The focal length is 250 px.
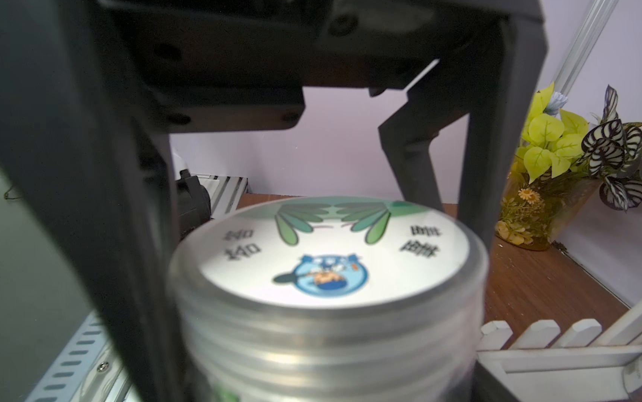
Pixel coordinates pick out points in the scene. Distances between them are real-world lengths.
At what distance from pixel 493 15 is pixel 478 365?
9.6 cm

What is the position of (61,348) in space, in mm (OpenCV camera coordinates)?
(-320, 170, 307)

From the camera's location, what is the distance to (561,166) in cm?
43.0

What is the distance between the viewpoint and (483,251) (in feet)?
0.227

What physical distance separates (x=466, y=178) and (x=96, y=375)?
412 mm

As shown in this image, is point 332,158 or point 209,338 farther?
point 332,158

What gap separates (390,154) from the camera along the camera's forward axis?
130 millimetres

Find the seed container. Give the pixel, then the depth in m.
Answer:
(333, 257), 0.064 m

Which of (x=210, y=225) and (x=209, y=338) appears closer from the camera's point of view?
(x=209, y=338)

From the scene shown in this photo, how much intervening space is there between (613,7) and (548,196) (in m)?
0.357

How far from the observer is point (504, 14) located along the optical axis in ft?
0.242

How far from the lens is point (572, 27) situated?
516 millimetres

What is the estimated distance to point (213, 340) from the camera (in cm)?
5.2

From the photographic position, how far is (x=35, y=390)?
0.883 ft

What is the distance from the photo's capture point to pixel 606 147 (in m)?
0.395

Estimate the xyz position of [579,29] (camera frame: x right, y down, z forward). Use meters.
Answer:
(0.522, -0.323, 0.514)

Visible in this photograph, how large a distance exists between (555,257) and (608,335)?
454 mm

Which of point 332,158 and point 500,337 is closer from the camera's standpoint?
point 500,337
